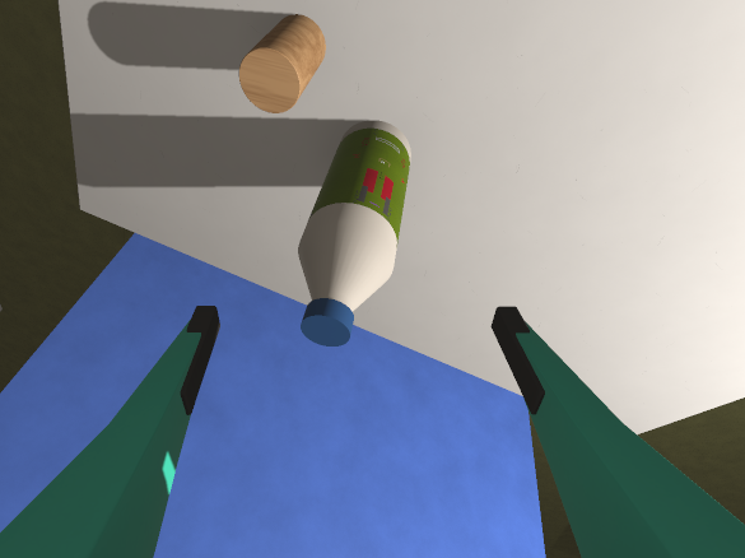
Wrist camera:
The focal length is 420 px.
<question>Compute the lateral displacement of the cylinder from the center of the fingertips. Round it. Answer in a sentence.</question>
<answer>The left-right offset of the cylinder with respect to the end effector is 4 cm left.</answer>
<question>how far forward along the gripper's pointing direction is the bottle relative to the finger tips
Round it. Answer in a sentence.</question>
<answer>The remaining forward travel before the fingers are even with the bottle is 13 cm.</answer>
<question>Exercise: find the lateral displacement from the fingertips to pixel column 408, row 219. Round it. Answer in a sentence.</question>
<answer>For the fingers to line up with pixel column 408, row 219, the hand should shift 7 cm right.</answer>
<question>find the forward offset of pixel column 408, row 219 from the fingertips along the gripper's pointing direction
Round it. Answer in a sentence.</question>
<answer>Pixel column 408, row 219 lies ahead of the gripper tips, along the gripper axis, by 28 cm.</answer>
<question>Where's pixel column 581, row 259 relative to the claw, left or right? Answer in a sentence.</question>
<answer>With the gripper as reference, pixel column 581, row 259 sits to the right.</answer>
<question>How big is the sideways gap from the hand to pixel column 101, row 45, and which way? Round it. Answer in a sentence.</question>
<answer>Seen from the wrist camera, pixel column 101, row 45 is offset from the fingertips by 21 cm left.</answer>
<question>Give me the depth of the cylinder. Round it. Answer in a sentence.</question>
<answer>The depth of the cylinder is 27 cm.</answer>
